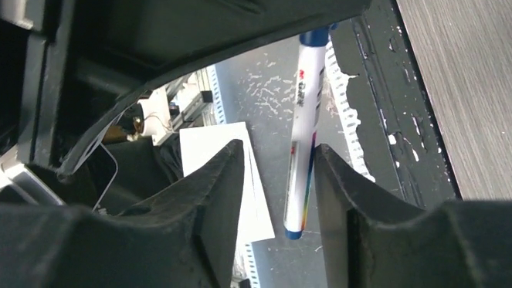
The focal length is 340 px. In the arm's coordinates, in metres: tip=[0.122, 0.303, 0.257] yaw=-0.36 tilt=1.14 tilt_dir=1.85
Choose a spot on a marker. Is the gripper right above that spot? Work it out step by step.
Marker: at (313, 60)
Spot straight below the gripper: (499, 118)
Error right in the image: about 0.030 m, after correcting for the viewing angle (in raw pixels, the point is left of the landing spot)
Error up in the image: about 0.036 m
Image right, in the arm's axes = (cos(yaw), sin(yaw)) = (cos(-0.36), sin(-0.36)) = (0.936, -0.352)
Image up, in the arm's axes = (-sin(yaw), cos(yaw)) = (0.352, 0.936)
Move = error right * image right + error up * image up = 0.030 * (0.936, -0.352) + 0.036 * (0.352, 0.936) = (0.041, 0.023) m
New position = tip + move = (0.122, 0.303) + (0.041, 0.023) = (0.163, 0.326) m
Distance to move = sqrt(0.041^2 + 0.023^2) = 0.047 m
Lined up (within 0.02 m)? 0.047 >= 0.02, so no
